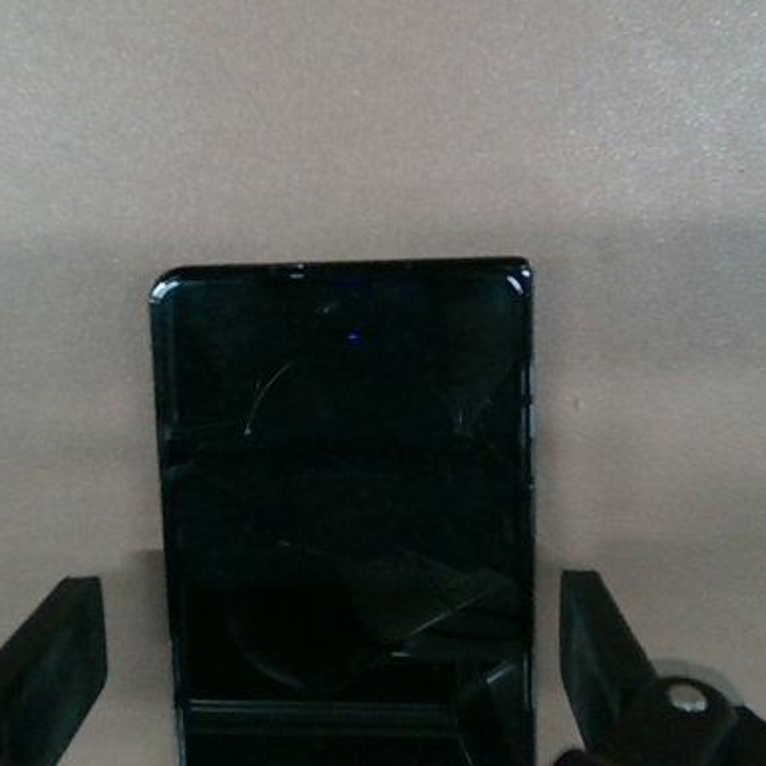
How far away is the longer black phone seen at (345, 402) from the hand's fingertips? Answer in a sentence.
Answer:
From the fingertips, the distance to the longer black phone seen at (345, 402) comes to 4.7 centimetres.
